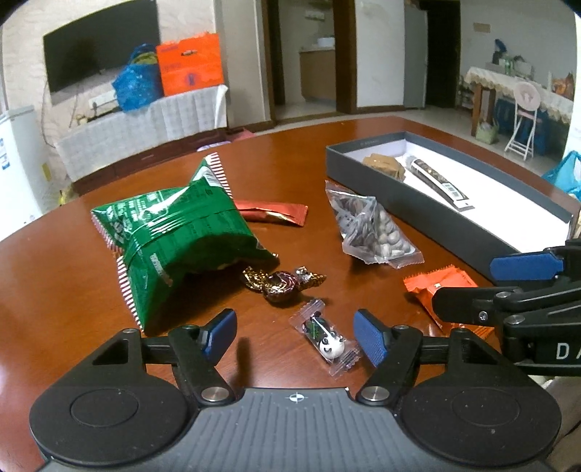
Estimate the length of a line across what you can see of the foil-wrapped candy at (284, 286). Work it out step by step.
Physical size ≈ 2.3 cm
Endpoints: (284, 270), (284, 301)
Size in pixels = 301 - 270 = 31 px
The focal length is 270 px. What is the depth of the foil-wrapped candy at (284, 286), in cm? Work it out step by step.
Depth = focal length · physical size / size in pixels = 270 · 2.3 / 31 = 20.0 cm
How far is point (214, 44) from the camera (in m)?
1.38
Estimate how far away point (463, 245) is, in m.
0.21
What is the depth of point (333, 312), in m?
0.20
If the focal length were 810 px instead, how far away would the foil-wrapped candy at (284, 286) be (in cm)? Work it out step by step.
Depth = focal length · physical size / size in pixels = 810 · 2.3 / 31 = 60.1 cm
